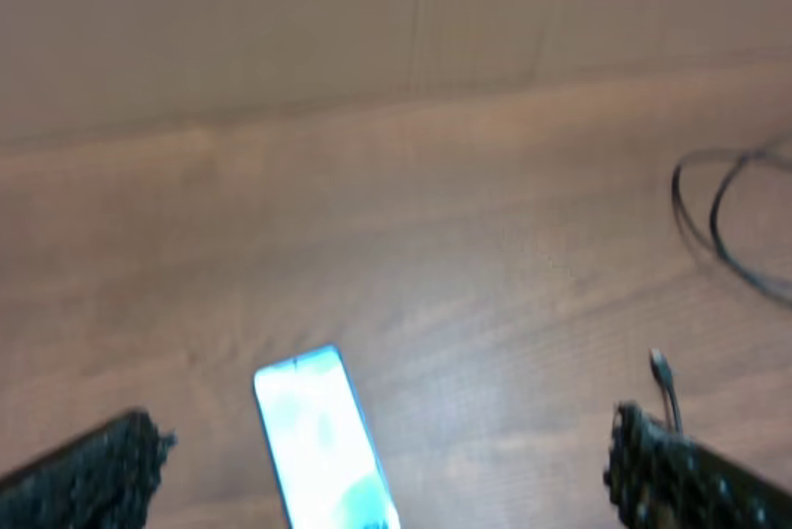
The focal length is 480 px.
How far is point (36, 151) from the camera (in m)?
0.49
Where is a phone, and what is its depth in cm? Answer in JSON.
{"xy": [331, 478], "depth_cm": 36.0}
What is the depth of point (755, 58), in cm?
60.4
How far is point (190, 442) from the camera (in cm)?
37.6
